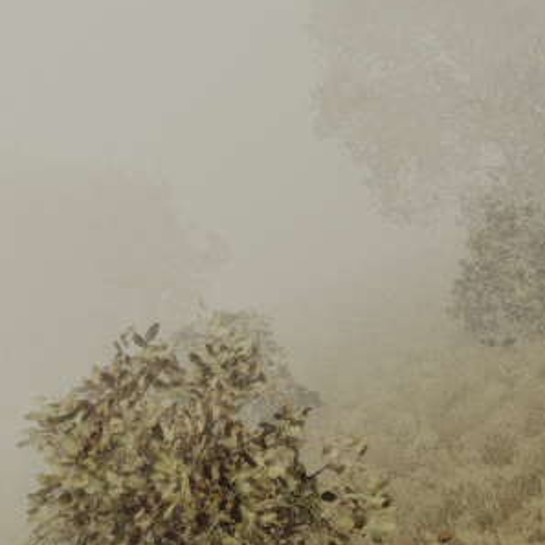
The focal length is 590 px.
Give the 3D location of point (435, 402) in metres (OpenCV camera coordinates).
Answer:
(3.24, 2.57, 11.38)

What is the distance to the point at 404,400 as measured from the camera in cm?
1245

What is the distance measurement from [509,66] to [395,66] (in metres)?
5.95

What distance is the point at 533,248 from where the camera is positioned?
42.5ft

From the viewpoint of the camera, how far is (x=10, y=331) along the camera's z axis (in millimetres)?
33637

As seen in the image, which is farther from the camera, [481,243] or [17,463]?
[17,463]

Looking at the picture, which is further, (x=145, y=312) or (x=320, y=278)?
(x=320, y=278)

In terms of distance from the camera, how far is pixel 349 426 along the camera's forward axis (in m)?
12.2

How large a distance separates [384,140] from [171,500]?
22228mm

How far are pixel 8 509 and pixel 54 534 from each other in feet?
44.3

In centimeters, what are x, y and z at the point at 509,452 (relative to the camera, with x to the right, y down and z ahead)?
(364, 275, 878)

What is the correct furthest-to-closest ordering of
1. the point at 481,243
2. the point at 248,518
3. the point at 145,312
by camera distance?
the point at 145,312 → the point at 481,243 → the point at 248,518

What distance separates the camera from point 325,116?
25.2 metres

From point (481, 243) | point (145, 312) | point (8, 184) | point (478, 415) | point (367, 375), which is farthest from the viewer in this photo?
point (8, 184)

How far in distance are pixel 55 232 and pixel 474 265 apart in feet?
83.3

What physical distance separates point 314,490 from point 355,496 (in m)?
0.81

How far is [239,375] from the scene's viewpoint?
230 inches

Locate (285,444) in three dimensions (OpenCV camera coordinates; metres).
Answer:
(0.15, 1.79, 6.03)

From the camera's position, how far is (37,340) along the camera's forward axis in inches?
1203

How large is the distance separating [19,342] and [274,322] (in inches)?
630

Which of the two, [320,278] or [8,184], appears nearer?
[8,184]

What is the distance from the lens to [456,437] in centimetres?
959
